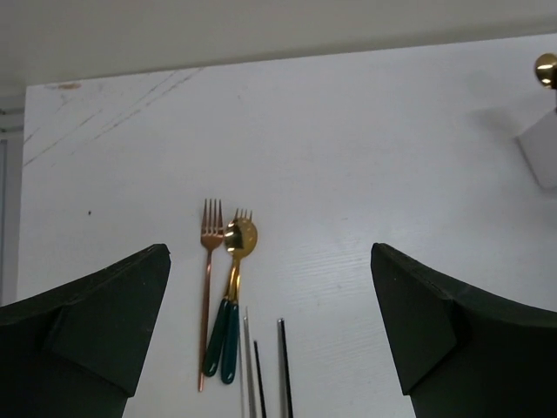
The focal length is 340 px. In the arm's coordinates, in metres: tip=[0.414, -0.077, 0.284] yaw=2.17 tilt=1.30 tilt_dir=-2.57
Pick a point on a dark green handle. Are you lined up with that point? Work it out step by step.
Dark green handle: at (221, 322)
Where the gripper would land, going straight down: (256, 319)
Error right in the image ≈ -0.040 m
Error up in the image ≈ -0.004 m
Image right, in the arm's axes = (cos(yaw), sin(yaw)) = (cos(2.17), sin(2.17)) = (-0.564, 0.826)
Image up, in the arm's axes = (-sin(yaw), cos(yaw)) = (-0.826, -0.564)
Move = error right × image right + error up × image up = -0.040 × (-0.564, 0.826) + (-0.004) × (-0.826, -0.564) = (0.026, -0.031) m
Goal = tip + move = (0.414, -0.077) + (0.026, -0.031) = (0.440, -0.108) m
Length of the move = √(0.026² + (-0.031)²) = 0.040 m
Lined up (within 0.02 m)? 0.040 ≥ 0.02, so no
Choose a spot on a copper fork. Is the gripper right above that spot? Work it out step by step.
Copper fork: at (211, 224)
Where the gripper would land, going straight down: (256, 319)
Error right in the image ≈ -0.058 m
Error up in the image ≈ 0.114 m
Image right, in the arm's axes = (cos(yaw), sin(yaw)) = (cos(2.17), sin(2.17)) = (-0.564, 0.826)
Image up, in the arm's axes = (-sin(yaw), cos(yaw)) = (-0.826, -0.564)
Move = error right × image right + error up × image up = -0.058 × (-0.564, 0.826) + 0.114 × (-0.826, -0.564) = (-0.061, -0.112) m
Goal = tip + move = (0.414, -0.077) + (-0.061, -0.112) = (0.353, -0.189) m
Length of the move = √((-0.061)² + (-0.112)²) = 0.128 m
Lined up (within 0.02 m)? 0.128 ≥ 0.02, so no
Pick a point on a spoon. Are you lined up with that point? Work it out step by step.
Spoon: at (240, 234)
Where the gripper would land, going straight down: (256, 319)
Error right in the image ≈ -0.022 m
Error up in the image ≈ 0.096 m
Image right, in the arm's axes = (cos(yaw), sin(yaw)) = (cos(2.17), sin(2.17)) = (-0.564, 0.826)
Image up, in the arm's axes = (-sin(yaw), cos(yaw)) = (-0.826, -0.564)
Move = error right × image right + error up × image up = -0.022 × (-0.564, 0.826) + 0.096 × (-0.826, -0.564) = (-0.067, -0.072) m
Goal = tip + move = (0.414, -0.077) + (-0.067, -0.072) = (0.347, -0.149) m
Length of the move = √((-0.067)² + (-0.072)²) = 0.098 m
Lined up (within 0.02 m)? 0.098 ≥ 0.02, so no
